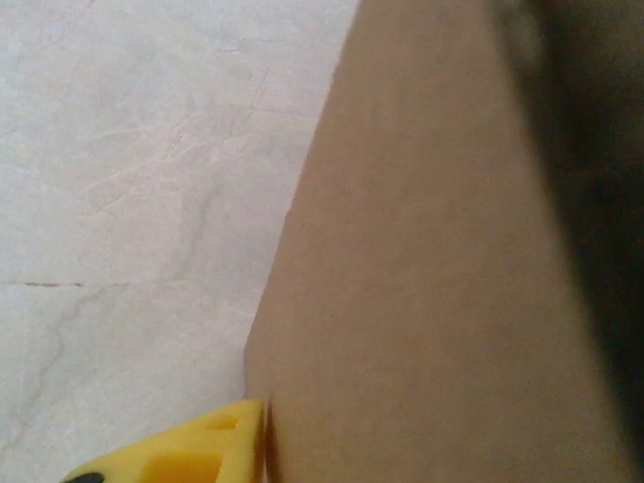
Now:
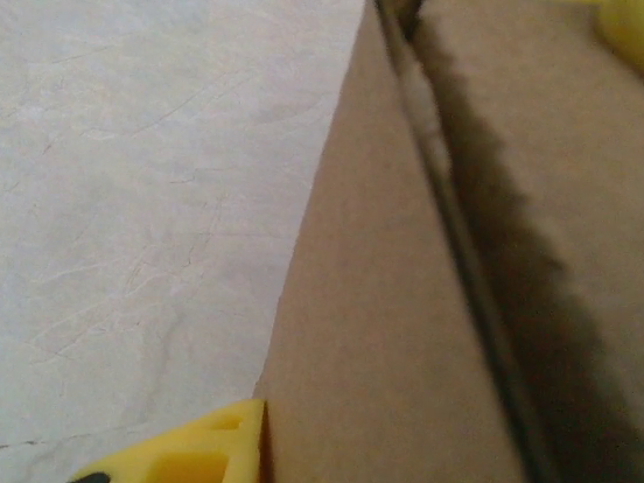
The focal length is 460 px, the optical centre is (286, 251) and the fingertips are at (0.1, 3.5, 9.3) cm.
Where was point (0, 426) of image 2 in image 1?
[52, 267]
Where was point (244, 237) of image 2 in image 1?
[287, 115]
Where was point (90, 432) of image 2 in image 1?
[130, 282]
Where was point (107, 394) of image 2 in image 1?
[147, 251]
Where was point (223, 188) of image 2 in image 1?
[270, 61]
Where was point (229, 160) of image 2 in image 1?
[278, 31]
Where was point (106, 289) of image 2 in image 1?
[148, 153]
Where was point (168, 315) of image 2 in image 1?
[207, 184]
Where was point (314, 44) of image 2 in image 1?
out of view
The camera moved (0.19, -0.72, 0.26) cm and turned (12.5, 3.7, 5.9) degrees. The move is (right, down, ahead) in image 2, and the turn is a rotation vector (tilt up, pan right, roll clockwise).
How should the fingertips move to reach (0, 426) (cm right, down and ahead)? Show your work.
Match in image 1: (52, 267)
Lens distortion: small
Corrected for the turn = (52, 267) rotated by (-12.5, -3.7, -5.9) degrees = (12, 400)
Parallax in y = 400 − 426 = -26 px
Pixels from centre = 400 − 251 = 149 px
Depth = (focal length × move down − pixels from centre × move ahead) / parallax = (460 × (-0.72) − 149 × 0.26) / (-26) = (-331.2 − 38.74) / (-26) = -369.94 / (-26) = 14.2 cm
Right of the camera = (x − centre x) × depth / focal length = (0 − 286) × 14.2 / 460 = -8.8 cm
Down from the camera = (y − centre y) × depth / focal length = (426 − 251) × 14.2 / 460 = 5.4 cm
Offset = (right, down, depth) − fingertips = (-8.8, 5.4, 14.2) − (0.1, 3.5, 9.3) = (-8.9, 1.9, 4.9) cm
Between the fingers? no
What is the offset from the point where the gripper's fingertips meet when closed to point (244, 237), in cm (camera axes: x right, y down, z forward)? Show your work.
Match in image 1: (287, 115)
Lens distortion: small
Corrected for the turn = (287, 115) rotated by (-12.5, -3.7, -5.9) degrees = (249, 221)
Parallax in y = 221 − 237 = -16 px
Pixels from centre = 221 − 251 = -30 px
Depth = (focal length × move down − pixels from centre × move ahead) / parallax = (460 × (-0.72) − (-30) × 0.26) / (-16) = (-331.2 − (-7.8)) / (-16) = -323.4 / (-16) = 20.2 cm
Right of the camera = (x − centre x) × depth / focal length = (244 − 286) × 20.2 / 460 = -1.8 cm
Down from the camera = (y − centre y) × depth / focal length = (237 − 251) × 20.2 / 460 = -0.6 cm
Offset = (right, down, depth) − fingertips = (-1.8, -0.6, 20.2) − (0.1, 3.5, 9.3) = (-1.9, -4.1, 10.9) cm
Between the fingers? no
